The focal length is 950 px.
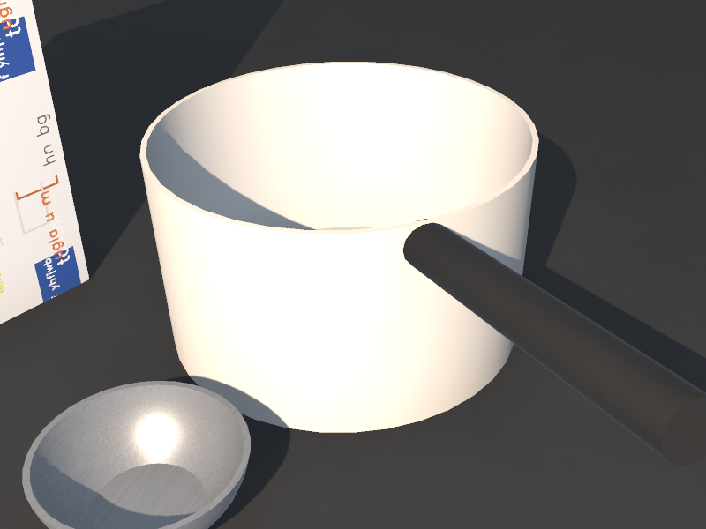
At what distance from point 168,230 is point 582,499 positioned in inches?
8.89

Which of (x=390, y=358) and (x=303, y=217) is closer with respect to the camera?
(x=390, y=358)

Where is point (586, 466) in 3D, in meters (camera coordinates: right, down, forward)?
(0.108, 0.094, 0.442)

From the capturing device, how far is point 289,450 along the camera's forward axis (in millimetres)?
455

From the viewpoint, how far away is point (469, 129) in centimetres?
55.0

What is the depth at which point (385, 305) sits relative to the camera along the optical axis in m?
0.423

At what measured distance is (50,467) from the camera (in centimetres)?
41.6

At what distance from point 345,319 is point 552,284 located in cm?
18.9

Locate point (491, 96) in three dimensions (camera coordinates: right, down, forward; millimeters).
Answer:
(77, -93, 524)

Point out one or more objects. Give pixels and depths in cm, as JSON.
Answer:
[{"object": "pot", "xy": [366, 290], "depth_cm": 41.7}]

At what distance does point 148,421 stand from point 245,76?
0.699 feet

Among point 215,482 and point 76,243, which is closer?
point 215,482

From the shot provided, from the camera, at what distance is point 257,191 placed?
1.936ft

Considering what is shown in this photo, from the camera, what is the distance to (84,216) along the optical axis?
0.650 metres

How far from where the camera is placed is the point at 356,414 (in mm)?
458

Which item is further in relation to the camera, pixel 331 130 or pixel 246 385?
pixel 331 130

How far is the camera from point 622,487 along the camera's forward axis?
1.412 feet

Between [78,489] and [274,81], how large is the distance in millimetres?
261
